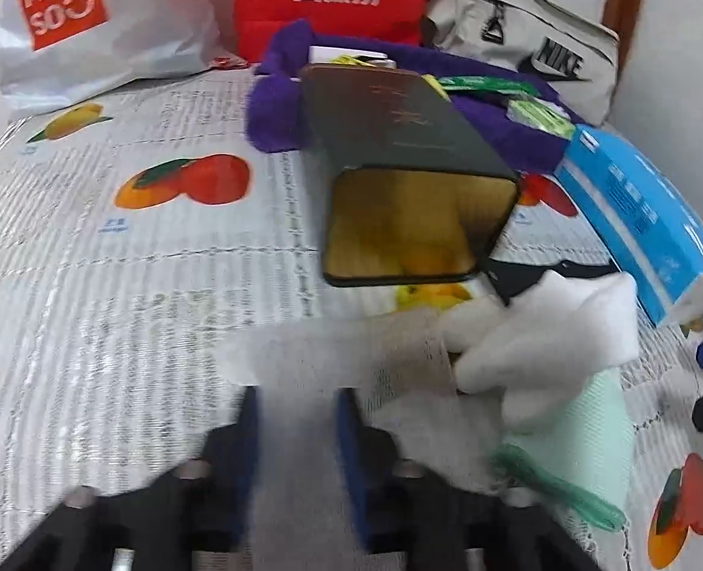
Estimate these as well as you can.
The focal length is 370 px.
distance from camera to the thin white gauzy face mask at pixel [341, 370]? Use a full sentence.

The thin white gauzy face mask at pixel [341, 370] sits 0.136 m from the camera.

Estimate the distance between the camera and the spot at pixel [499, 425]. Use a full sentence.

The distance between the lens and the spot at pixel [499, 425] is 0.130 m.

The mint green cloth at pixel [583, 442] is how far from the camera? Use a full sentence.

The mint green cloth at pixel [583, 442] sits 0.103 m from the camera.

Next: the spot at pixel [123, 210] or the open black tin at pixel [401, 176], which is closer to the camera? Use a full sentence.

Between the open black tin at pixel [401, 176] and the spot at pixel [123, 210], the nearer to the camera turns out to be the open black tin at pixel [401, 176].

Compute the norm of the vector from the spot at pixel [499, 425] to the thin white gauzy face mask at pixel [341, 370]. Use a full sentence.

Taking depth into account, the spot at pixel [499, 425] and the thin white gauzy face mask at pixel [341, 370] are 0.067 m apart.

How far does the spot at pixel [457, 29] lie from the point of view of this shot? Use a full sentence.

The distance from the camera to the spot at pixel [457, 29] is 0.385 m.

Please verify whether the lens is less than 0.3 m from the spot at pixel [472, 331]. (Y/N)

Y

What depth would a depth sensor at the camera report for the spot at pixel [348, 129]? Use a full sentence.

Looking through the camera, the spot at pixel [348, 129] is about 0.134 m away.

